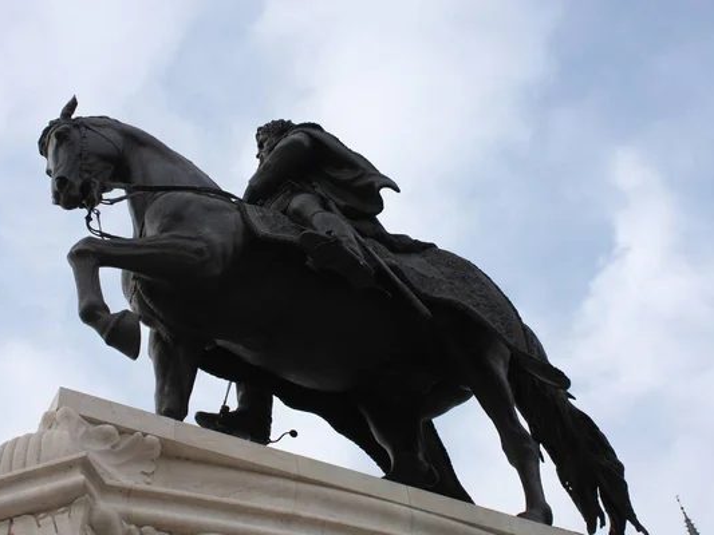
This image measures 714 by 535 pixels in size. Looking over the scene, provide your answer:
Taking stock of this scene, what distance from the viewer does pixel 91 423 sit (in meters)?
6.00

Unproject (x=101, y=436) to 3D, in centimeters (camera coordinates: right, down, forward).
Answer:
(-112, 74, 589)

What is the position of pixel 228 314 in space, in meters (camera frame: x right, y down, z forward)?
(-0.74, 0.28, 7.83)

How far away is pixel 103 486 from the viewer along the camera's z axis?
18.6ft

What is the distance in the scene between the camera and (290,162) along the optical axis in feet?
28.9

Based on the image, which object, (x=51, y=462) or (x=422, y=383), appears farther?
(x=422, y=383)

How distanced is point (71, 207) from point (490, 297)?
271cm

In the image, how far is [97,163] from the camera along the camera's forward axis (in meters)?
8.19

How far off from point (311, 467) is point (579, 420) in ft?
9.69

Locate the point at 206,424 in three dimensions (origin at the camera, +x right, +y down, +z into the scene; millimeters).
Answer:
(-918, 963, 8270)

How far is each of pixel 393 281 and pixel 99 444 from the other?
280 centimetres

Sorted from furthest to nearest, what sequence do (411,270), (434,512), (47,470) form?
1. (411,270)
2. (434,512)
3. (47,470)

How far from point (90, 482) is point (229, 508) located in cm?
66

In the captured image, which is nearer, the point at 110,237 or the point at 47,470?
the point at 47,470

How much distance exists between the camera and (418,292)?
8384 millimetres

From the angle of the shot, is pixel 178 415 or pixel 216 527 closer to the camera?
pixel 216 527

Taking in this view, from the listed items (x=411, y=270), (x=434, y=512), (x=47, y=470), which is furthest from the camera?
(x=411, y=270)

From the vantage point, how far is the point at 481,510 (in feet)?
23.0

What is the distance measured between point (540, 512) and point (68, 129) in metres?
3.63

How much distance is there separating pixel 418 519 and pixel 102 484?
5.56 feet

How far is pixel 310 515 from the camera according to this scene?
613cm

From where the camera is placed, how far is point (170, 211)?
7828 mm

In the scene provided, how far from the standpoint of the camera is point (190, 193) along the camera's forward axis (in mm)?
8004
